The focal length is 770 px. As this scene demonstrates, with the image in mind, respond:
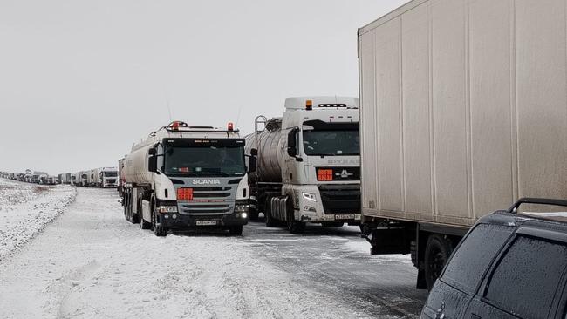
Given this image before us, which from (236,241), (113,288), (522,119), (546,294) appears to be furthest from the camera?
(236,241)

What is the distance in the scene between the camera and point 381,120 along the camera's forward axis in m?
10.4

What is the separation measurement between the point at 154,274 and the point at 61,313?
3.67 meters

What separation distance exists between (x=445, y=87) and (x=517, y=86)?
1.49m

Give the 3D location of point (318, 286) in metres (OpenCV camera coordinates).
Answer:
(0.51, 1.85, 11.20)

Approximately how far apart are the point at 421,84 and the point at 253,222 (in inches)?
833

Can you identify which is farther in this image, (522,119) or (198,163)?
(198,163)

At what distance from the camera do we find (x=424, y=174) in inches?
352

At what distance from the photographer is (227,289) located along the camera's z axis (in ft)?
35.0

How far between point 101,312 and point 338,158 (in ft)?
42.1

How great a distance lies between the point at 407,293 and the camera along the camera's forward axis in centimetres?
1040

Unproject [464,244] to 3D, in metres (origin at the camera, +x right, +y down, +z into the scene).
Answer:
(1.05, 0.49, 4.44)

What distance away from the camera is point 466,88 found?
7.98m

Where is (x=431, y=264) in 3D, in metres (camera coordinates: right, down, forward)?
(1.74, 1.24, 9.06)

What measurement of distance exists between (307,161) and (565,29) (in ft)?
48.6

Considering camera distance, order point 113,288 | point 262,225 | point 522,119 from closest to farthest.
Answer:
point 522,119 < point 113,288 < point 262,225

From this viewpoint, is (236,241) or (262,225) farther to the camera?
(262,225)

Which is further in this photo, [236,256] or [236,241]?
[236,241]

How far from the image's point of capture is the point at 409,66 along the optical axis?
31.0ft

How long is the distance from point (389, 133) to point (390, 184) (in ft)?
2.19

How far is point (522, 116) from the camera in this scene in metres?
6.94

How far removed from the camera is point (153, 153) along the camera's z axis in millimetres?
21734

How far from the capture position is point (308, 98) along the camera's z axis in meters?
22.3
